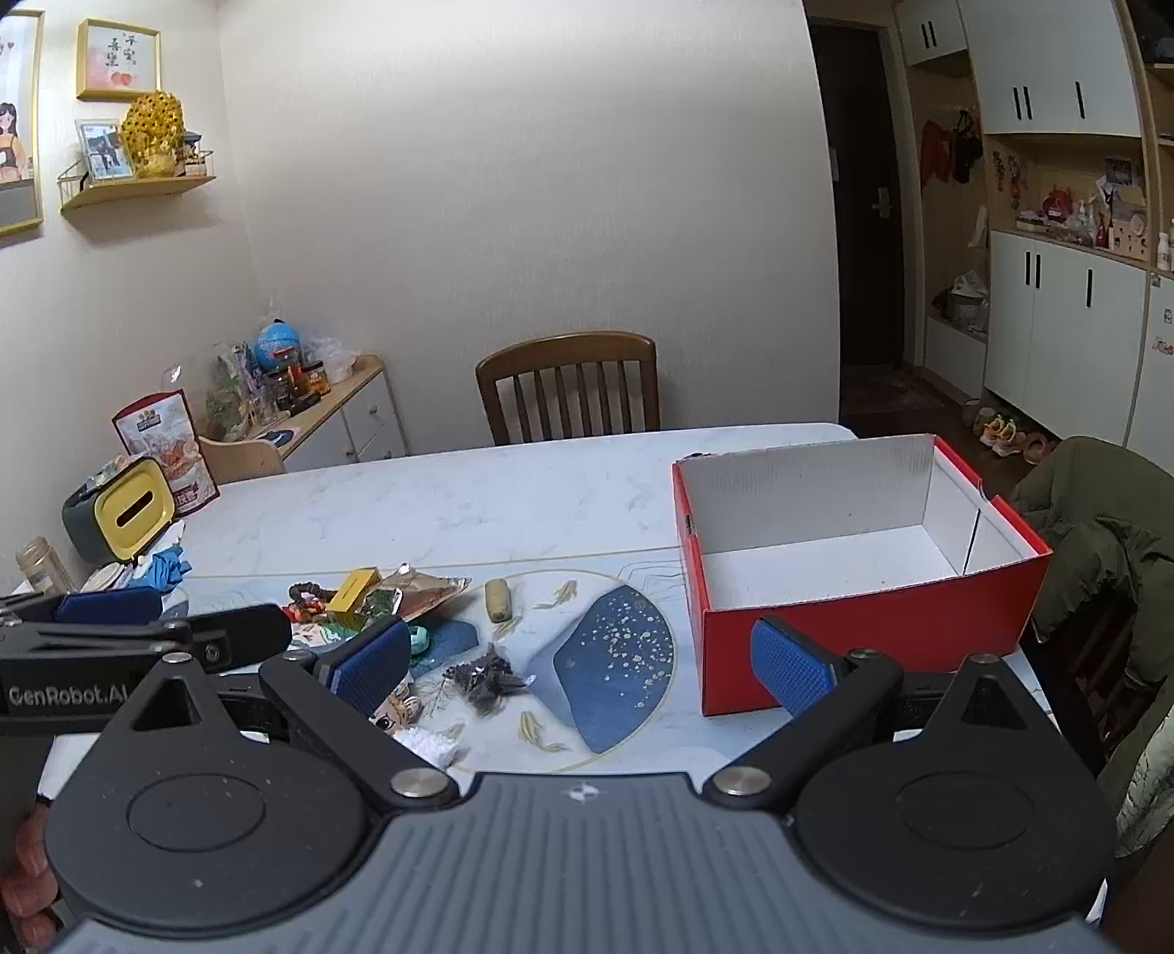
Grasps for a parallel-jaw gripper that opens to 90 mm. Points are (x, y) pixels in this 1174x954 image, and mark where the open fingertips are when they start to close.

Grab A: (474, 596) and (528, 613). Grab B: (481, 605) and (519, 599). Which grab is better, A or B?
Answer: B

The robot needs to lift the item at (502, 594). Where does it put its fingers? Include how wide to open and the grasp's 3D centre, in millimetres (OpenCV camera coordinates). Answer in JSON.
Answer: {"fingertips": [[479, 608], [521, 600]], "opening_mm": 42, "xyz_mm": [-80, 112, 527]}

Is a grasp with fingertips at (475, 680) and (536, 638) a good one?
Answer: No

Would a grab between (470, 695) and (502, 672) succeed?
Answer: No

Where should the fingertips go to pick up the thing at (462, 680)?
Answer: [[449, 701], [517, 663]]

